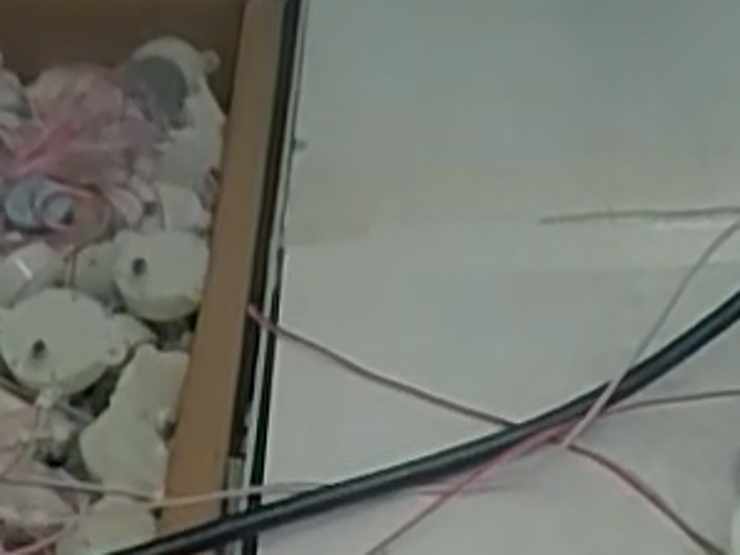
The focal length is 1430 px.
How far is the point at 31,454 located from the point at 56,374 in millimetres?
38

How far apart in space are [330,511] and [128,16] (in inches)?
14.68

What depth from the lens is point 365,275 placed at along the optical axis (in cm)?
35.0

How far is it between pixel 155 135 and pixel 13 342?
132 mm

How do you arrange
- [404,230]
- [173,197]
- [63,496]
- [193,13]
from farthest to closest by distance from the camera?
1. [193,13]
2. [173,197]
3. [63,496]
4. [404,230]

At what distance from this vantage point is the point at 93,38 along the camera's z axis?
626mm

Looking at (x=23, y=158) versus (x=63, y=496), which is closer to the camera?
(x=63, y=496)

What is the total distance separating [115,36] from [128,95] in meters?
0.065

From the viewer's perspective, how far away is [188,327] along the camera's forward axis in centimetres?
48.4

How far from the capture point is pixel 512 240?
1.124 ft

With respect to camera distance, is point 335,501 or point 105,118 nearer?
point 335,501

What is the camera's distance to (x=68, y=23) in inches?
24.55

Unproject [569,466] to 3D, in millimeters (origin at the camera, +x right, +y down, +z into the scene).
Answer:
(40, 38, 288)

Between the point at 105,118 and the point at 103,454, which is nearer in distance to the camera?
the point at 103,454

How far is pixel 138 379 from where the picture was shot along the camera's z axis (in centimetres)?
45.4

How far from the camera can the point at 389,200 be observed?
13.41 inches

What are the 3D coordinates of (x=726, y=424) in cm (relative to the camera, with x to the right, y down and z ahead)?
(7.1, 2.9, 28.1)

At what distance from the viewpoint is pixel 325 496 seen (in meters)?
0.286

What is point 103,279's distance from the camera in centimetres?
48.5

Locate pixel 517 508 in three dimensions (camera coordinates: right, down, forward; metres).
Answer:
(0.029, 0.046, 0.283)

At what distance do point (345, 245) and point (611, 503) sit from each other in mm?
103

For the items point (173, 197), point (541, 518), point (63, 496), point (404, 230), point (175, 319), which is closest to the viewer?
point (541, 518)

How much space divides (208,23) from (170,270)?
147 millimetres
